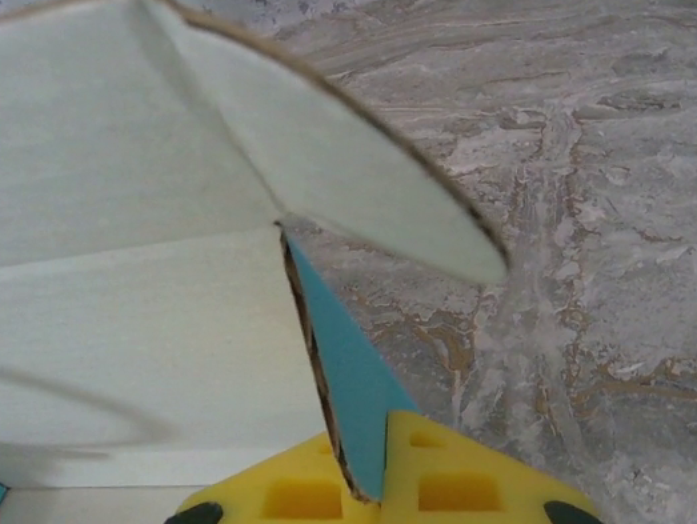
Let me know whether the spot at column 103, row 448 is farther from the camera than 10 centimeters.
yes
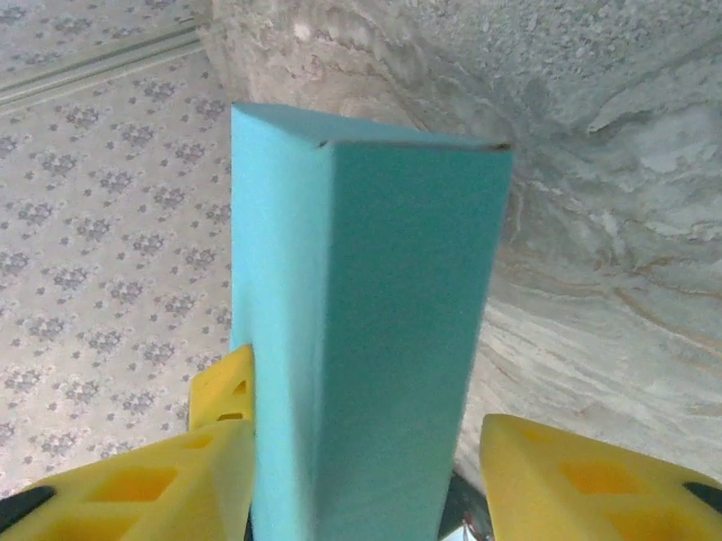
Let me know whether the spot at column 141, row 241 is farther from the camera than 40 centimeters.
yes
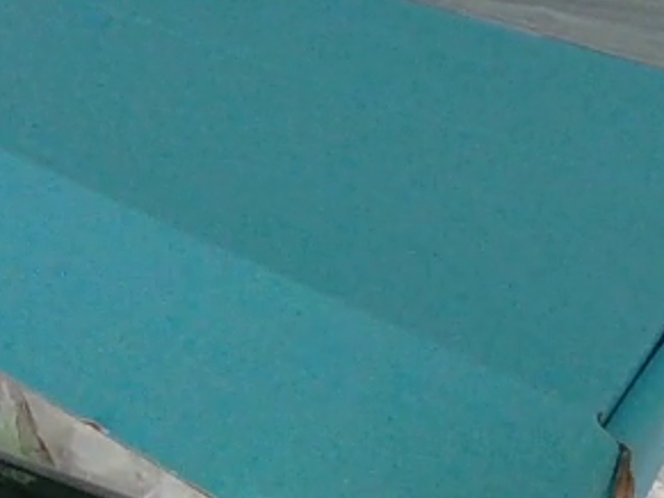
Let me know whether the spot at column 630, row 163 is farther from the camera than 6 centimeters.
yes
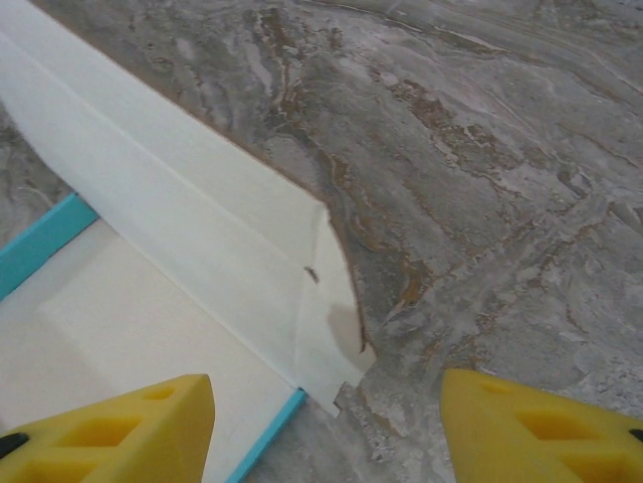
Let me know whether the spot at column 168, row 398 is farther from the camera than 3.2 centimeters.
yes
